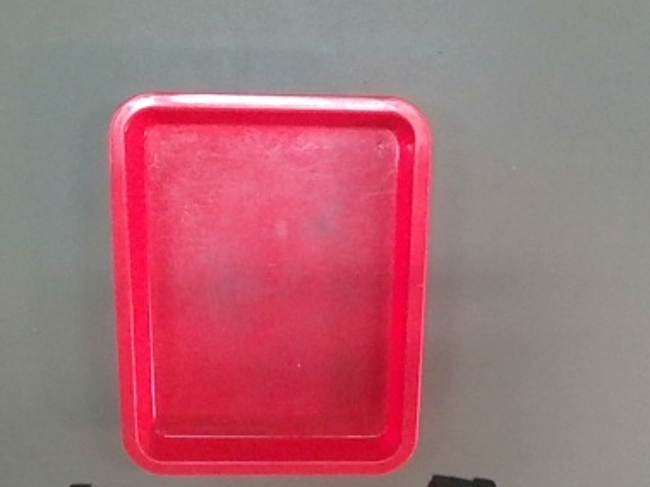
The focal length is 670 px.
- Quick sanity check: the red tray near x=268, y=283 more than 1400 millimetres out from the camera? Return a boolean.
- false
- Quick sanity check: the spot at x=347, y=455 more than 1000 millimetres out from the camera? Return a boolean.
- false
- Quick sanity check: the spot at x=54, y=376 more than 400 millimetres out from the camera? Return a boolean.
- true
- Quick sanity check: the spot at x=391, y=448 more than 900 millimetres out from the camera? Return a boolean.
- false
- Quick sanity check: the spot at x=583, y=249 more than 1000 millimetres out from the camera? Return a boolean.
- false
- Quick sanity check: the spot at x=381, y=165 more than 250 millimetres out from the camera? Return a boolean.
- true
